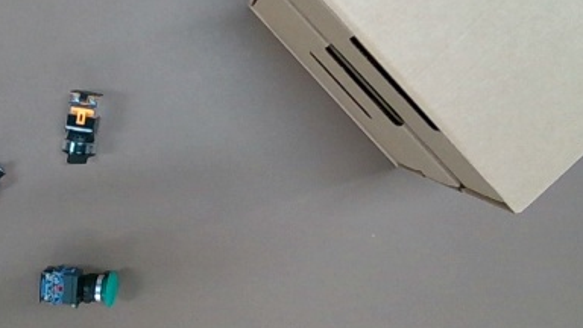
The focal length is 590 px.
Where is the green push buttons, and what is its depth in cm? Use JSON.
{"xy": [78, 287], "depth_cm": 62.3}
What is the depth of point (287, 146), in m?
0.645
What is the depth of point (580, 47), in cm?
38.9
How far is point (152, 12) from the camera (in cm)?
62.8
